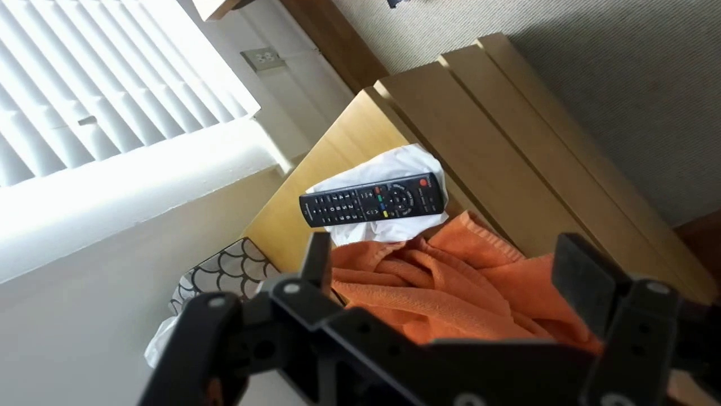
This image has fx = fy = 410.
> If I'm looking through this camera, how far away is the remote at (x=371, y=199) (metres)? Answer in a sentence.
The camera is 0.51 metres from the remote at (x=371, y=199).
> Tell me which of the surface at (x=523, y=356) and the white sheet at (x=388, y=167) sits nearer to the lens. Answer in a sentence.
The nearer one is the surface at (x=523, y=356).
> Check which of the surface at (x=244, y=82) and the surface at (x=593, y=256) is farther from the camera. Answer in a sentence.
The more distant is the surface at (x=244, y=82).
> Looking at this photo, what's the depth of the surface at (x=61, y=238) (metres)? Answer in a sentence.
I'd estimate 0.64 metres.
> Give me the depth of the surface at (x=615, y=267). Answer in metres. Tell me briefly.
Somewhere near 0.13 metres.
> Report the depth value at the surface at (x=110, y=333). Answer in metres. Tell me briefly.
0.62 metres or so.
> Distance of the surface at (x=181, y=373) from the lens (metres)? Answer in a sentence.
It's about 0.08 metres away.
> Please compute the straight-line distance between the remote at (x=371, y=199) and the white sheet at (x=388, y=167). Answer in metres. Answer in a sentence.
I get 0.05 metres.
